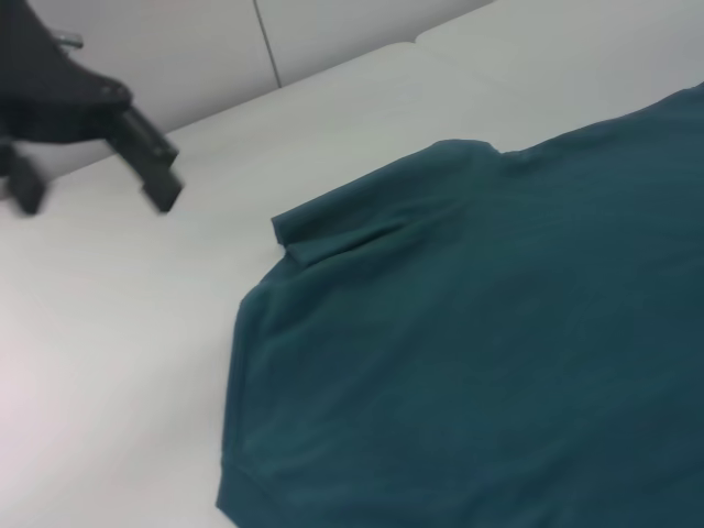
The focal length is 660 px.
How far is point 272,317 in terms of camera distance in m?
0.47

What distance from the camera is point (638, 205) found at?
47.9cm

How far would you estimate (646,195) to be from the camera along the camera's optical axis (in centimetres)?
48.6

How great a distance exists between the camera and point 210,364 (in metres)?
0.46

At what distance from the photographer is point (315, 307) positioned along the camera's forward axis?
0.47 m

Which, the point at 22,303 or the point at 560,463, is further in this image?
the point at 22,303

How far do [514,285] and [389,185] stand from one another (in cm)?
14.4

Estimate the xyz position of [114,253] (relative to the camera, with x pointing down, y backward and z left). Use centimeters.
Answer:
(-1.1, -59.1, 21.5)

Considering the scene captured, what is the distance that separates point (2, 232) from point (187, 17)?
28.5 cm

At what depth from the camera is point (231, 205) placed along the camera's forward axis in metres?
0.61

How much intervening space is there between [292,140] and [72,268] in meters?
0.24

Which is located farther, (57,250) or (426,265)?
(57,250)

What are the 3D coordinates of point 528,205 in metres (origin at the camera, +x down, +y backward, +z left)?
(-0.046, -0.506, -0.128)

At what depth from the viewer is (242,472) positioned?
38.2cm

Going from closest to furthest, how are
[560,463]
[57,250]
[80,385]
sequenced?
[560,463], [80,385], [57,250]

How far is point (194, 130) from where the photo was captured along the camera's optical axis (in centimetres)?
75.2

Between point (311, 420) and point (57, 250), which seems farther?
point (57, 250)

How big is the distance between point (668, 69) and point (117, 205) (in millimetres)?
537

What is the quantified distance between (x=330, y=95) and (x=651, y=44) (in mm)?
333

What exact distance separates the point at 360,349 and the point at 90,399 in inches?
7.37

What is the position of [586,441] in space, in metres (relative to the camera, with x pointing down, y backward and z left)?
(0.091, -0.346, -0.117)

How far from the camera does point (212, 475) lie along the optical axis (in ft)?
1.26

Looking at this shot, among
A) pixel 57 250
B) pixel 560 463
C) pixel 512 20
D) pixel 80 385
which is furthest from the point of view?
pixel 512 20
